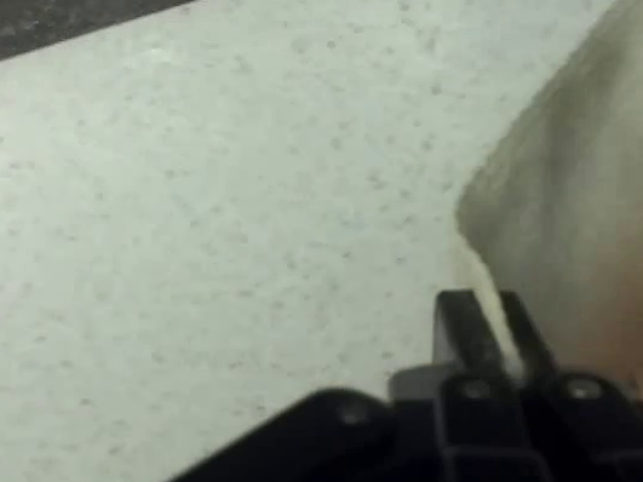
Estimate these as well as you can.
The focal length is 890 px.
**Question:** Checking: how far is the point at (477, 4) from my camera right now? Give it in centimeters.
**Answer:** 23.6 cm

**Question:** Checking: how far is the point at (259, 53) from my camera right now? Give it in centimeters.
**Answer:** 24.8 cm

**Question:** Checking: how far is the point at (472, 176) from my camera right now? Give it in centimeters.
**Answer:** 23.6 cm

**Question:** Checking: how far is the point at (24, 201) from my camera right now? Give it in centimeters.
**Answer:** 26.0 cm

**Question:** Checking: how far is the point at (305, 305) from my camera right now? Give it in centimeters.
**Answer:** 24.5 cm

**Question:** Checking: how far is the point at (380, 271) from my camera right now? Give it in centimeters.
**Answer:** 24.1 cm

